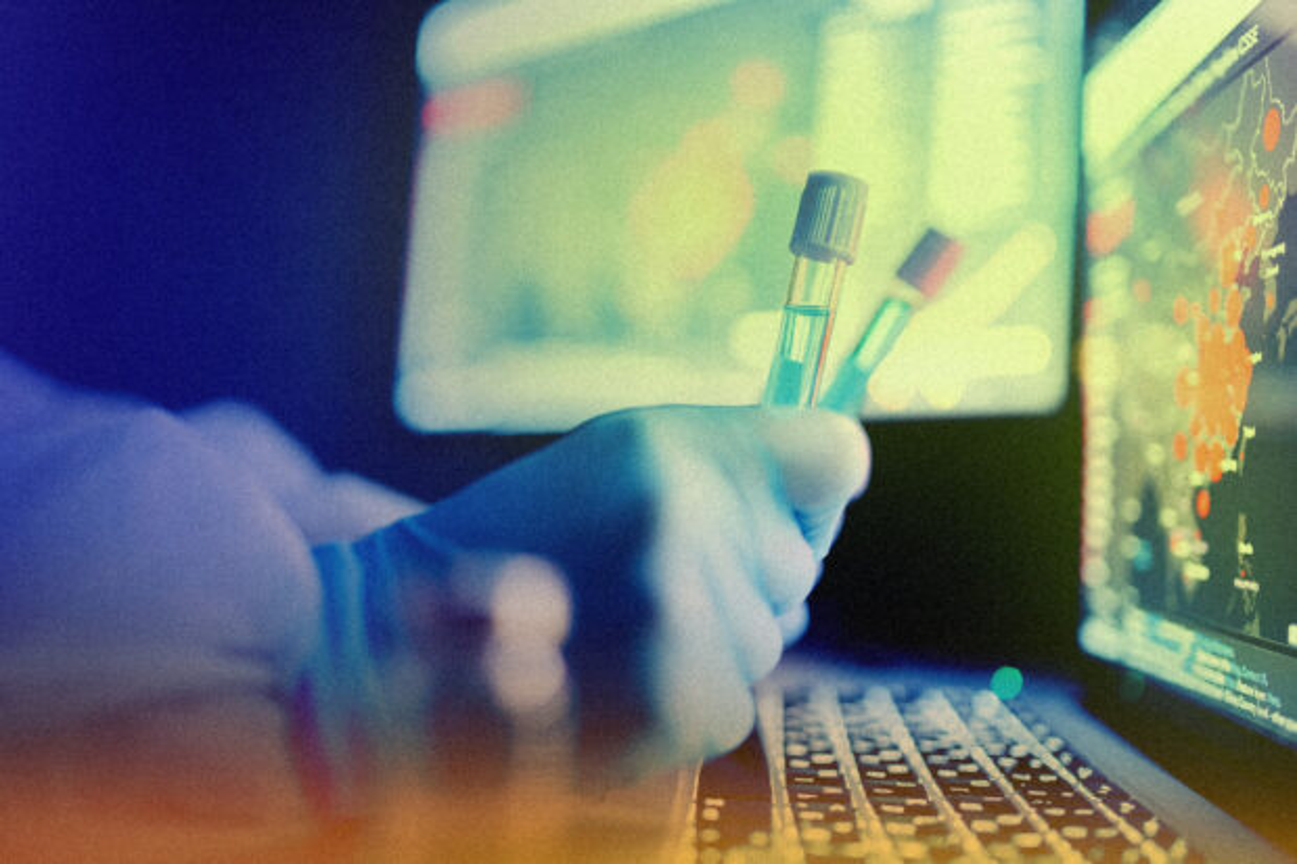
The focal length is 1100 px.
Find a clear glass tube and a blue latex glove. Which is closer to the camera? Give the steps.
Clear glass tube: pixel (804, 333), depth ≈ 28.4 cm
Blue latex glove: pixel (630, 567), depth ≈ 23.3 cm
Compare the depths: 23.3 < 28.4
Answer: blue latex glove
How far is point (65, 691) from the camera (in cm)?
25.2
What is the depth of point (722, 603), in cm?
24.4
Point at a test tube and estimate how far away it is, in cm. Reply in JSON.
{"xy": [814, 285], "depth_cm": 28.0}
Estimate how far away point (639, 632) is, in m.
0.232
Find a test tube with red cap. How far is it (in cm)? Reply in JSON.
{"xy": [894, 316], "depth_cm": 28.2}
